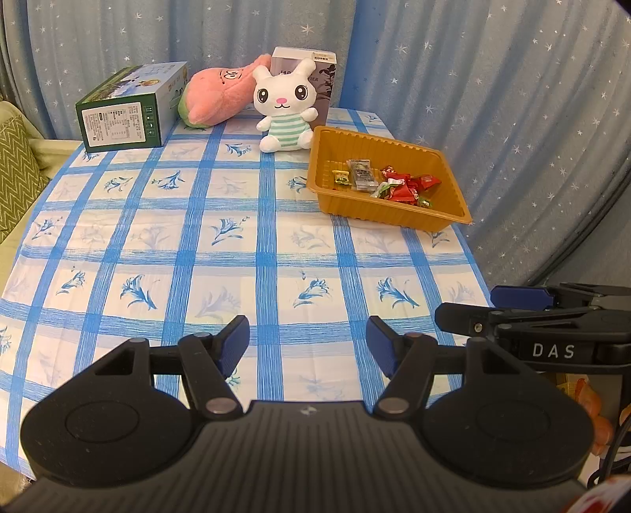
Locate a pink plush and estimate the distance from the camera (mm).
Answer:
[221, 95], 551 mm

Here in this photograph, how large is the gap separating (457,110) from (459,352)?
85.3 cm

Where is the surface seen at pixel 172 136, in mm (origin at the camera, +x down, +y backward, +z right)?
(-256, -580, -306)

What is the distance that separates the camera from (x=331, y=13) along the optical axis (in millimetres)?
561

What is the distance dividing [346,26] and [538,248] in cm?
113.9

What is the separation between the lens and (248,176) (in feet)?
1.694

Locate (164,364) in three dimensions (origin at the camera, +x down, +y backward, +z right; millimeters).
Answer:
(37, -82, -46)

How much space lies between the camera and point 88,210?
413 mm

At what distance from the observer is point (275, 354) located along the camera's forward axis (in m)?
0.327

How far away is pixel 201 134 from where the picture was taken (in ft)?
1.959

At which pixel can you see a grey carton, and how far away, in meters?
(316, 75), 0.536 meters

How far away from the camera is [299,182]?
52.5 cm

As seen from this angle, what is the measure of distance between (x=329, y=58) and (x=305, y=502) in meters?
0.661

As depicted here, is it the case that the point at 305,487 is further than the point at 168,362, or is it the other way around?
the point at 168,362

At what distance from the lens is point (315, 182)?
442 mm

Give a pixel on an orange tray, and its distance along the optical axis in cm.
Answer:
[414, 221], 46.5 cm

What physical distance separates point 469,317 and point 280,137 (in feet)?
1.617

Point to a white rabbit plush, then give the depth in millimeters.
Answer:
(286,107), 513 millimeters

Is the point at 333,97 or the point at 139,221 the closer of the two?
the point at 139,221

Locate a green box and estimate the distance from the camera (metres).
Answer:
(126,111), 0.468 metres

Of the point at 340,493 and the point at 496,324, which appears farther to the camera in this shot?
the point at 496,324

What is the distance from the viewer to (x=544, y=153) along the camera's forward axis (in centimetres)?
76.3
